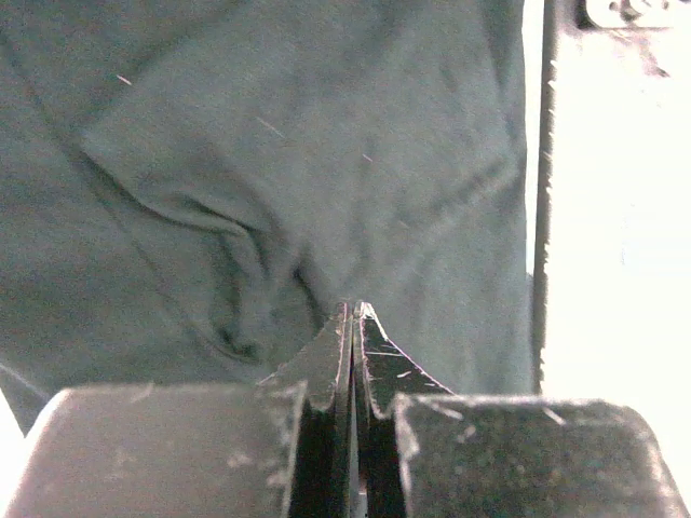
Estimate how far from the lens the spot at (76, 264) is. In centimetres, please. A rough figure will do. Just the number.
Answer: 15
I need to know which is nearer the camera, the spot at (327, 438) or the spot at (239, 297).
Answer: spot at (327, 438)
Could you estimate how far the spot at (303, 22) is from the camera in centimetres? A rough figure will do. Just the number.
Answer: 16
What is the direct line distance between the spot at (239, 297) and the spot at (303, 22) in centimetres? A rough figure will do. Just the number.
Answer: 11
